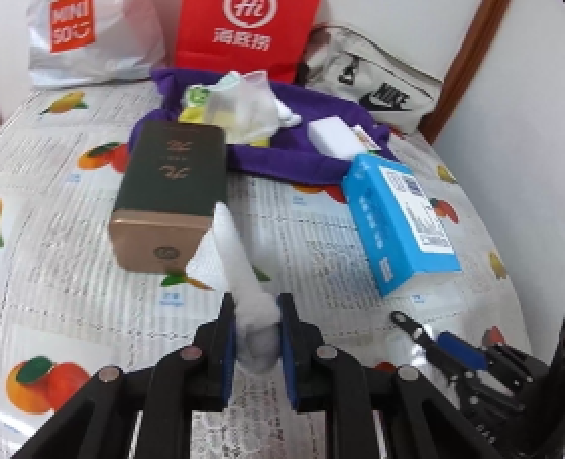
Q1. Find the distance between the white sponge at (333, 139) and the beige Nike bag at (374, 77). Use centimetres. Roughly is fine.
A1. 25

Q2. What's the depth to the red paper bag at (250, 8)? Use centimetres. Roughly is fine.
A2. 33

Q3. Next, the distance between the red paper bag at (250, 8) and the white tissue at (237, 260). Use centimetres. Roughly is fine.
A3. 43

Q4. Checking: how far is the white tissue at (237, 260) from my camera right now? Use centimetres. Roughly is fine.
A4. 14

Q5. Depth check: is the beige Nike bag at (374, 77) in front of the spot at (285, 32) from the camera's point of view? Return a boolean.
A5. false

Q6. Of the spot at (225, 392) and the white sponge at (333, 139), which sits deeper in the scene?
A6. white sponge at (333, 139)

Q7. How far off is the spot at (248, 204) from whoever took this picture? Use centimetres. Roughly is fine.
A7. 27

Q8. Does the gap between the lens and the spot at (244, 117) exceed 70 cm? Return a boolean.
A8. false

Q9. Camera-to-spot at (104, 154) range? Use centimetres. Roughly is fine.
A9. 24

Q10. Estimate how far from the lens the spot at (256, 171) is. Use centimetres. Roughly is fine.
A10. 28

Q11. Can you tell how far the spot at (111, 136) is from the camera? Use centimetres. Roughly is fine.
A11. 26

